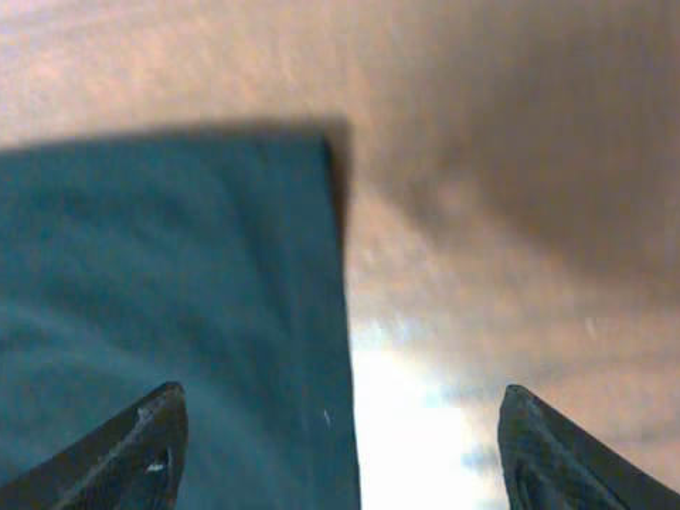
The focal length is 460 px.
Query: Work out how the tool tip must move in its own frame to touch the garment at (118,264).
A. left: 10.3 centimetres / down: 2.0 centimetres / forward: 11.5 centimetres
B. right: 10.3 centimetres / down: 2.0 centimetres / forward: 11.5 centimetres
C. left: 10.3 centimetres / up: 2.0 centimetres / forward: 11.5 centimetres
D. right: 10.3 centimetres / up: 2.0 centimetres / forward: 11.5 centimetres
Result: A. left: 10.3 centimetres / down: 2.0 centimetres / forward: 11.5 centimetres
